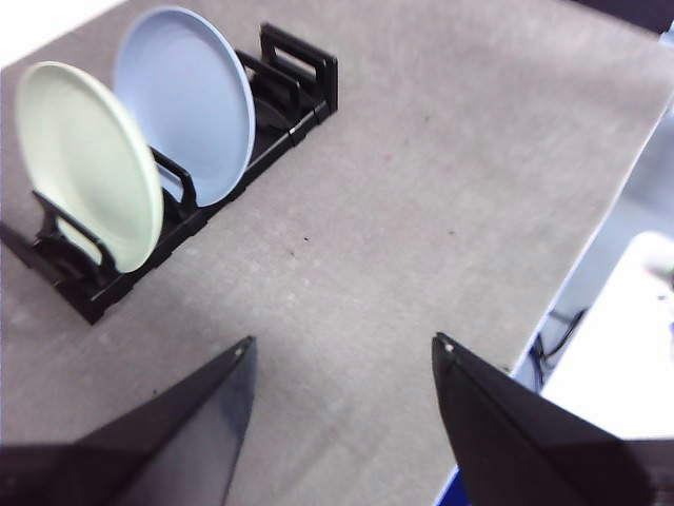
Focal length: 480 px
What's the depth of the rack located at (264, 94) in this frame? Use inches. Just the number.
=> 25.0
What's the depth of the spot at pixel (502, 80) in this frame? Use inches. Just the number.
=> 27.1
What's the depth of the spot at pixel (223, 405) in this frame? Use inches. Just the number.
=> 4.1
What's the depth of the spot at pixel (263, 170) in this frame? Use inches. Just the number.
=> 23.1
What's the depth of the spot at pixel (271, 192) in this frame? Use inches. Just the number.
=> 22.6
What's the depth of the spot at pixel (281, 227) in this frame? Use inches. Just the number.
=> 21.5
